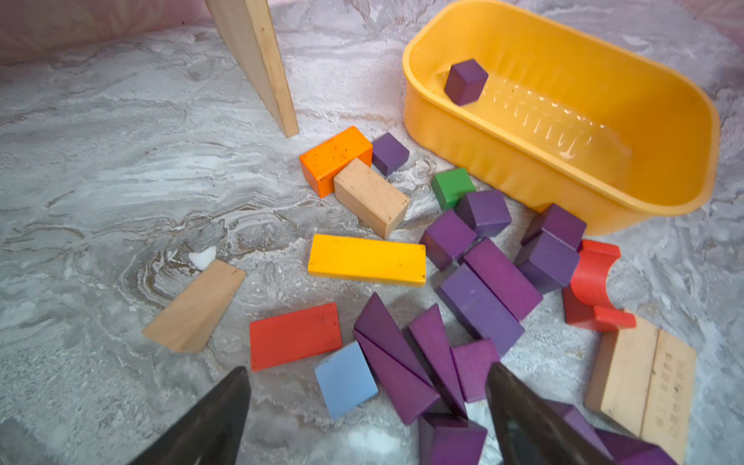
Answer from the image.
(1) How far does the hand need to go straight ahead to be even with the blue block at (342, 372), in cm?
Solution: 4.1 centimetres
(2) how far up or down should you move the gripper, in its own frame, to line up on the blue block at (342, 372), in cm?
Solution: down: 5.5 centimetres
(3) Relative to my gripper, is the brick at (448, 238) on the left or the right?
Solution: right
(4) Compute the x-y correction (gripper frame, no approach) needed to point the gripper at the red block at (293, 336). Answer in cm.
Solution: left: 5.2 centimetres and down: 5.4 centimetres
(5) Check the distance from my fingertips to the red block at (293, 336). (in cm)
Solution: 9.9 centimetres
